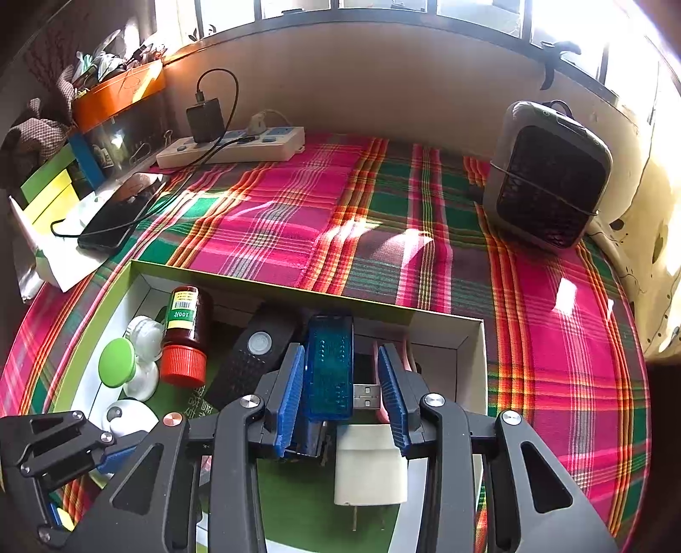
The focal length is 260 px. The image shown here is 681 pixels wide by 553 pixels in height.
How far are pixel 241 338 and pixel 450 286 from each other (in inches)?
5.76

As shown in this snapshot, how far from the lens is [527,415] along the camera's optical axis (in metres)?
0.118

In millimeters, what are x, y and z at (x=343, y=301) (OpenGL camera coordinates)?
(2, -8, -133)

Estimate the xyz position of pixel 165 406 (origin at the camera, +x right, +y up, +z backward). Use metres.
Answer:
(-0.108, -0.075, -0.124)

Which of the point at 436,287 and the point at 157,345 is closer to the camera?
the point at 157,345

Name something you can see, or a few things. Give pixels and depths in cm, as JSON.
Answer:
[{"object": "blue USB stick", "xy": [330, 366], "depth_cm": 11.7}]

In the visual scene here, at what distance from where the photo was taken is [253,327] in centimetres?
13.5

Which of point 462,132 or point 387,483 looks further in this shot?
point 462,132

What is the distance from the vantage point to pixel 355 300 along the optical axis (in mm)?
131

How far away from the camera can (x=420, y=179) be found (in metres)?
0.279

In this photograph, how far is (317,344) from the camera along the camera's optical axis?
12.4 centimetres

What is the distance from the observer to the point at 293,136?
12.11 inches

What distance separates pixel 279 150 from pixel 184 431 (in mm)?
322

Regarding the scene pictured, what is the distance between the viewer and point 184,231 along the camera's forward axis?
0.733ft

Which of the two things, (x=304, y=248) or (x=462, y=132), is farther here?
(x=462, y=132)

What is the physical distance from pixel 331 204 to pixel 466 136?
10.15 inches

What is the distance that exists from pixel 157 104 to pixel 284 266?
54.9cm

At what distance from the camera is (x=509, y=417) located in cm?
6.3
